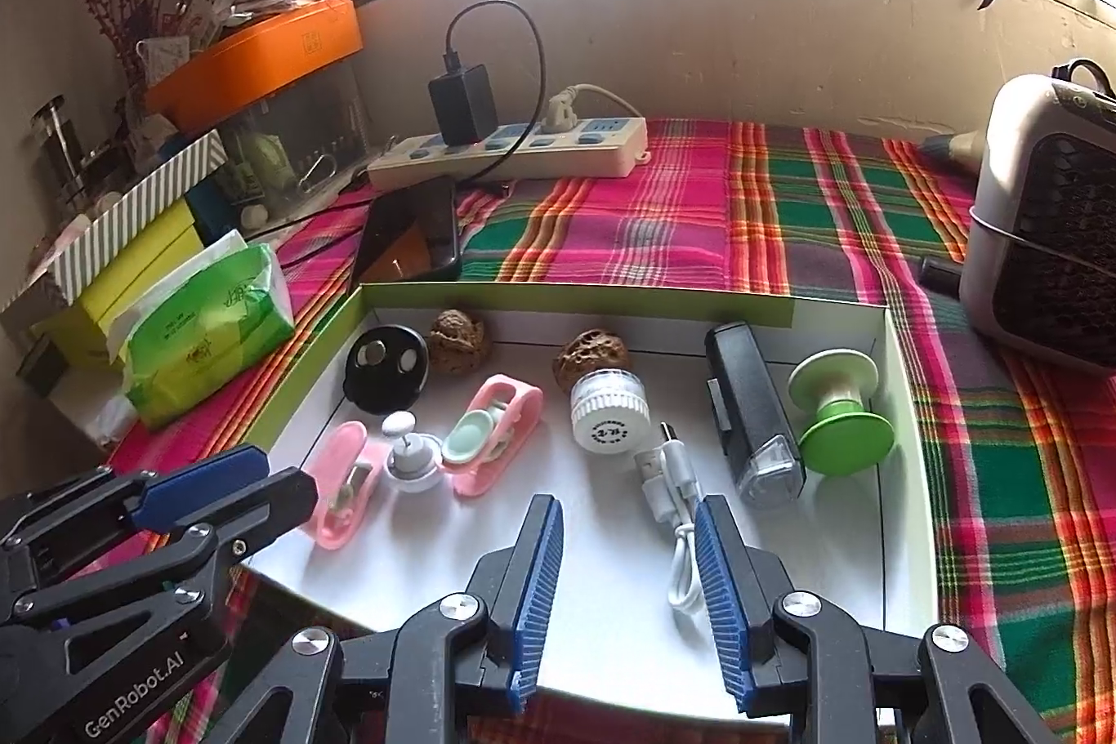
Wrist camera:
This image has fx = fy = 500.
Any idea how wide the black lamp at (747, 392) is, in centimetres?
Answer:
2 centimetres.
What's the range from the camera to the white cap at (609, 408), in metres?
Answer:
0.17 metres.
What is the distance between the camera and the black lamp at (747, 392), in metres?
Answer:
0.16 metres.
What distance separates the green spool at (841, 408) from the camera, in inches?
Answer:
6 inches.
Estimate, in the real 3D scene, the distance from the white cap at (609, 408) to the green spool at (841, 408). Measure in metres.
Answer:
0.08 metres.
